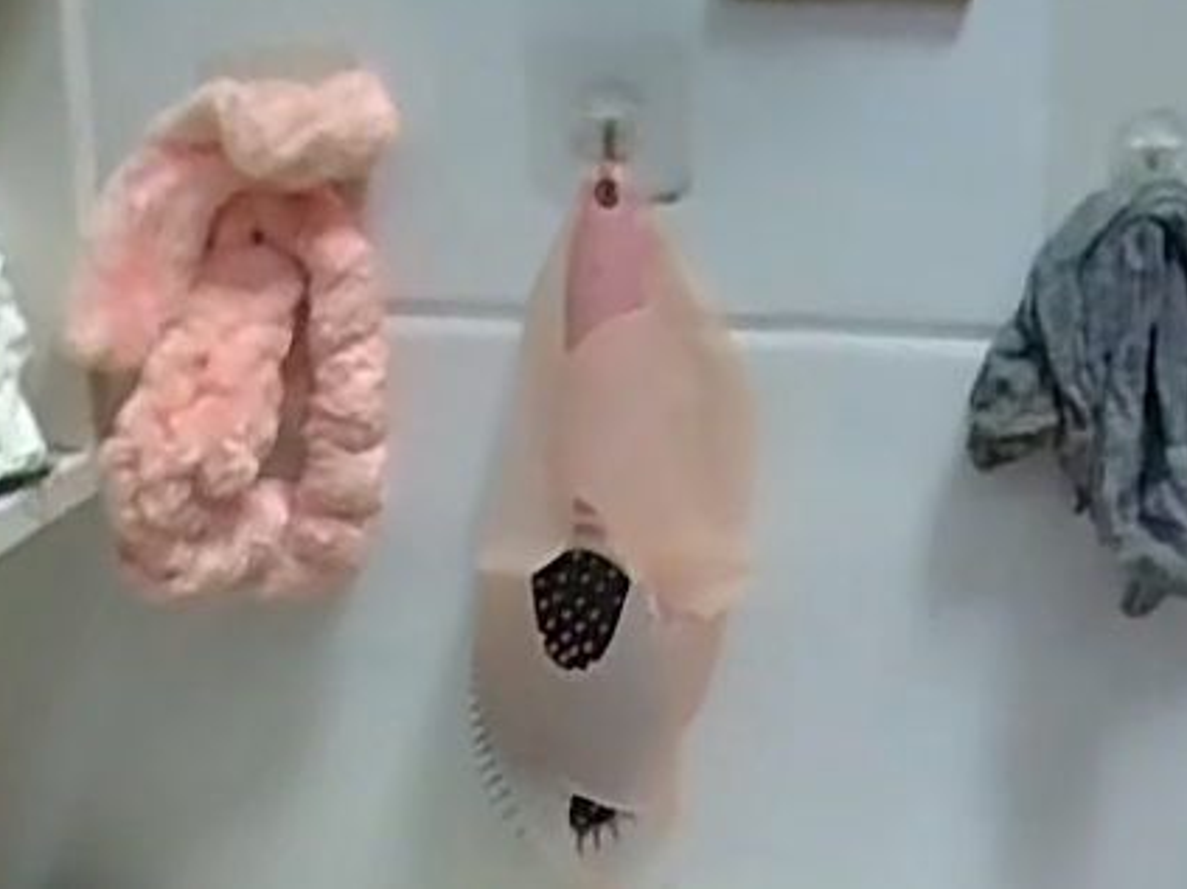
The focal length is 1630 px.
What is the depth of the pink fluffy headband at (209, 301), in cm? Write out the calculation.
Endpoints: (227, 76), (213, 590)
Real size ≈ 17.0 cm
Size in the image = √((227 - 213)² + (590 - 76)²) = 514 px
Distance = focal length × real size / size in the image = 1630 × 17.0 / 514 = 53.9 cm
